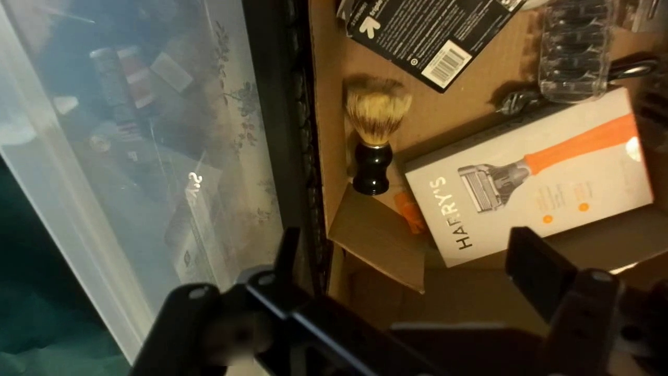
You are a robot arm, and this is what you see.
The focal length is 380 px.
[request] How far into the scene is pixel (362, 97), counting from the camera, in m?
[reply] 0.328
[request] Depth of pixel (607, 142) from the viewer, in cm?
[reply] 32.7
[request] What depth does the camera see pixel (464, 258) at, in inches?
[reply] 15.2
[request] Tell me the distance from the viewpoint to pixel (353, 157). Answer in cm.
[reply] 39.6
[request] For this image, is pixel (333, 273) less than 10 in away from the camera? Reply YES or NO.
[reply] NO
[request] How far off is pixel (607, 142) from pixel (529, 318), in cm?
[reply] 17.4
